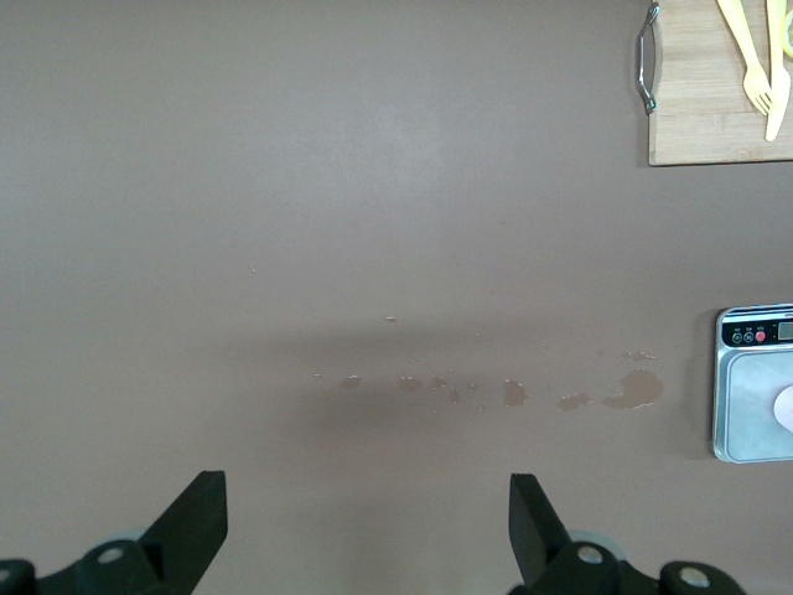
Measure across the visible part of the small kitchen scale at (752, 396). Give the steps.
Physical size ≈ 19.5 cm
Opposite edges: (753, 306), (753, 461)
Apparent size = 461 - 306 = 155 px
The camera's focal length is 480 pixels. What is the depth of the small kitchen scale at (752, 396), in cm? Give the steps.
Depth = focal length * physical size / apparent size = 480 * 19.5 / 155 = 60.4 cm
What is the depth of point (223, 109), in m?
0.55
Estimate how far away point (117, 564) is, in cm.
10.0
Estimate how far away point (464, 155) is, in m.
0.57
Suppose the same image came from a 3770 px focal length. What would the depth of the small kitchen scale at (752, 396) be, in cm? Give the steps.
Depth = focal length * physical size / apparent size = 3770 * 19.5 / 155 = 474.3 cm
